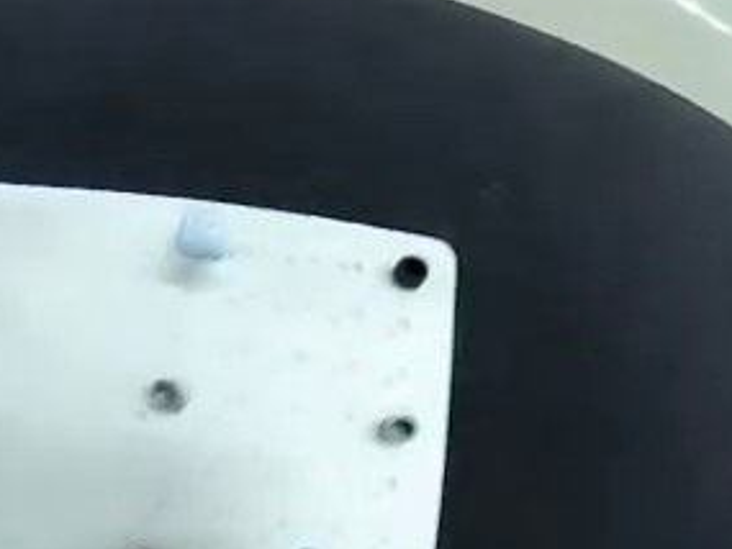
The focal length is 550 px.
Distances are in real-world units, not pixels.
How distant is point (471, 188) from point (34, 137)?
0.201 meters

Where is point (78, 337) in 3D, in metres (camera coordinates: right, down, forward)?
(-0.104, 0.019, 0.178)

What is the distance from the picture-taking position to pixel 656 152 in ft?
0.975

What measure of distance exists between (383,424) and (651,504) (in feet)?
0.453

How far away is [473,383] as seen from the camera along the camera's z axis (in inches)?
8.29

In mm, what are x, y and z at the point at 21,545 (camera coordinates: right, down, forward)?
(-121, 90, 145)

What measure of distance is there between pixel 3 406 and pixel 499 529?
196 mm

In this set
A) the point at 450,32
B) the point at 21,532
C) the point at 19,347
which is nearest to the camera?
the point at 21,532

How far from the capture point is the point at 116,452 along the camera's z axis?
0.544 feet

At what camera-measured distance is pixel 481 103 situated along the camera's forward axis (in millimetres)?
271

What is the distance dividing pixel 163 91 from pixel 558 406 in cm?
22.6

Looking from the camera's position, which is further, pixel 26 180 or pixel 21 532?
pixel 26 180

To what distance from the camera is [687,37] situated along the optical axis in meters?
0.344

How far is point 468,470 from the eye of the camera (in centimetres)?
19.7

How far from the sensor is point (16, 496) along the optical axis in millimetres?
151

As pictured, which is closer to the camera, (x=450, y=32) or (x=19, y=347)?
(x=19, y=347)

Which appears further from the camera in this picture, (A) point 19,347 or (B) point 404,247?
(B) point 404,247

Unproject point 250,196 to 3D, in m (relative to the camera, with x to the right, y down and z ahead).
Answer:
(-0.047, -0.033, 0.220)

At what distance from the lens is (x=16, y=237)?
0.613ft

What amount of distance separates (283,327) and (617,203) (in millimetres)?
190

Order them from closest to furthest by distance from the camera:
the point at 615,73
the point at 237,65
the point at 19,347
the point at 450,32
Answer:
the point at 19,347 → the point at 237,65 → the point at 450,32 → the point at 615,73

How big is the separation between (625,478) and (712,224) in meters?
0.178

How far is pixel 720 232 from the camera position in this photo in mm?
290
